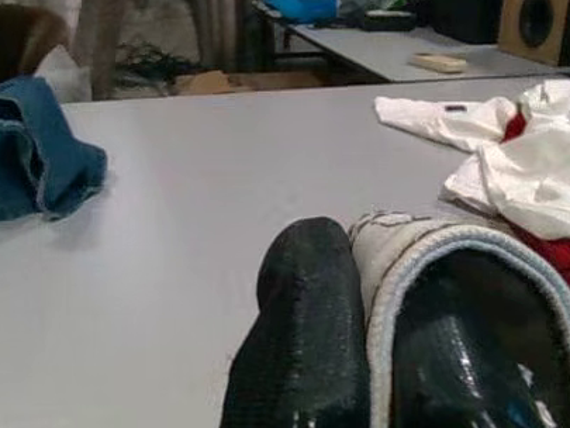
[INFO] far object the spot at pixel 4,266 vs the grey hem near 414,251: the spot at pixel 4,266
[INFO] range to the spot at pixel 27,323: 37 cm
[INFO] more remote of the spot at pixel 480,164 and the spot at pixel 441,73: the spot at pixel 441,73
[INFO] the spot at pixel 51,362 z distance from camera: 34 cm
